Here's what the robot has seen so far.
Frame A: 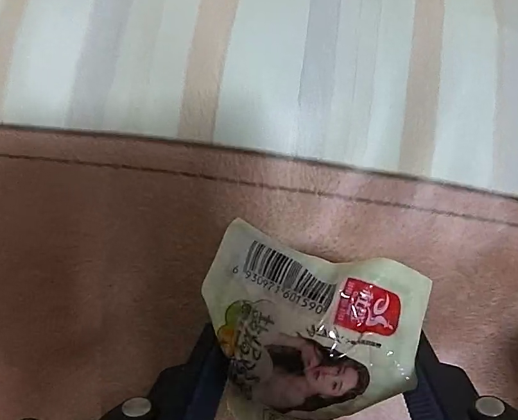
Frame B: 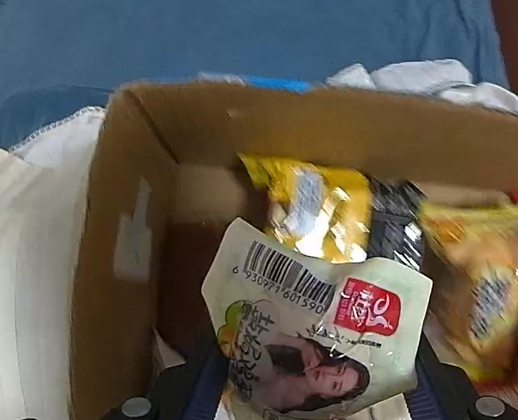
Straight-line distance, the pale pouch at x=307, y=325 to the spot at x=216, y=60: 24.5 inches.
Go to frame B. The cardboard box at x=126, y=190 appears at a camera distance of 7.3 inches.
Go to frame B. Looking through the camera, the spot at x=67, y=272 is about 8.9 inches away.
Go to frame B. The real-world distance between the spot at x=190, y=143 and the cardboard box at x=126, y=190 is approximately 1.9 inches.
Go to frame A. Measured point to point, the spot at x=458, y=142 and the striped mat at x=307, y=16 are 3.1 inches apart.
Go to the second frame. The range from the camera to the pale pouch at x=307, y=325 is 3.5 inches.
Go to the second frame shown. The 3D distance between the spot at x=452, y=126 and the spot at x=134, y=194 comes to 6.2 inches.
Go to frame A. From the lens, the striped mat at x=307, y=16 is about 5.4 inches away.
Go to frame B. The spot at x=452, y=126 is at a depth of 6.4 inches.
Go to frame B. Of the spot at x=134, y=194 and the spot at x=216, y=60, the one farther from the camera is the spot at x=216, y=60.
